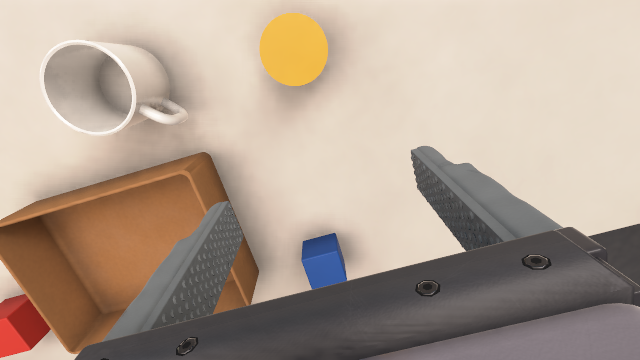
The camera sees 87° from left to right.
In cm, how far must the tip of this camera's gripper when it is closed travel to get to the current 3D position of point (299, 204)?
28.5

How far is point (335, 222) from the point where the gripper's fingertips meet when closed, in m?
0.298

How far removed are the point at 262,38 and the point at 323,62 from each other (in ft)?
0.203

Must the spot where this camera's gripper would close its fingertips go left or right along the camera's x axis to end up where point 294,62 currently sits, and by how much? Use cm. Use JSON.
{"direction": "left", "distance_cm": 2.7}

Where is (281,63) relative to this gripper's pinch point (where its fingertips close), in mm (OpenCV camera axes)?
(-39, -122, 143)

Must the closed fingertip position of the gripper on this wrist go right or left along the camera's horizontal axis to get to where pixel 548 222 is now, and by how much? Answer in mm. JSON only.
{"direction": "right", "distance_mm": 59}

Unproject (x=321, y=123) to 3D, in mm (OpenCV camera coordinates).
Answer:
(2, -72, 429)

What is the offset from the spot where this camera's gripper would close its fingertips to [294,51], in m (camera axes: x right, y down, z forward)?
(-0.026, -0.132, 0.139)

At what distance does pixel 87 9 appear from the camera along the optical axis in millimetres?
381

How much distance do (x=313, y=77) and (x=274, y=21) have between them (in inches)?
2.44

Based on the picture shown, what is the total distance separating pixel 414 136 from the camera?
1.433 ft

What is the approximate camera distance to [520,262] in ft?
0.212

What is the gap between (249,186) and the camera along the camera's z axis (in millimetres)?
457

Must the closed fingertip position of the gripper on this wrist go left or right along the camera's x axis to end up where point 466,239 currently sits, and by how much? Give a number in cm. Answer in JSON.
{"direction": "right", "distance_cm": 5.1}

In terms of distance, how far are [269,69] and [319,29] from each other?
6.1cm

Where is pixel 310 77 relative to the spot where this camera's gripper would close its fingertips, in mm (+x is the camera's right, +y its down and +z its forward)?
(-11, -110, 147)

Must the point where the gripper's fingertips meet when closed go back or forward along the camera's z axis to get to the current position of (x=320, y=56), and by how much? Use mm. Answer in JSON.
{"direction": "forward", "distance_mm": 141}

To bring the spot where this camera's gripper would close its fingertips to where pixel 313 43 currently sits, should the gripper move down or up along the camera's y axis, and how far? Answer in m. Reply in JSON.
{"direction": "up", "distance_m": 0.139}

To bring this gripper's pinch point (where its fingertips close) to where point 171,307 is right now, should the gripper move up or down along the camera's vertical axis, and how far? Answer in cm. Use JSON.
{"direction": "down", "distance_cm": 3.3}

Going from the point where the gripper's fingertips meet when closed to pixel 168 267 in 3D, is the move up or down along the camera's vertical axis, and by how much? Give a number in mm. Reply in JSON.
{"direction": "down", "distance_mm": 25}
